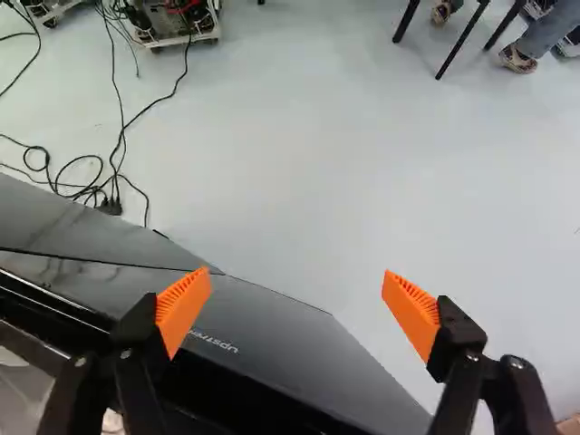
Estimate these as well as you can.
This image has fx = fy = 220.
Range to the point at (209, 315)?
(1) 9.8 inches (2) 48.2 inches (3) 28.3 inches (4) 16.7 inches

1

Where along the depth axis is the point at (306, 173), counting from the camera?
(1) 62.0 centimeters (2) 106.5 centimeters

2

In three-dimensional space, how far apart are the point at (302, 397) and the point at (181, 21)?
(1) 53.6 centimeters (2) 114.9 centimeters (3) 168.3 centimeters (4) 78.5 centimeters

3

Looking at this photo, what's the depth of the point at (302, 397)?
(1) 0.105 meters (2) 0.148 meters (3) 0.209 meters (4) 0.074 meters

2

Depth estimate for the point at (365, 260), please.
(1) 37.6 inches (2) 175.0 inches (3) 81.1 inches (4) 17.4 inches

1

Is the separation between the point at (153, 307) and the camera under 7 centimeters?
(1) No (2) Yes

1

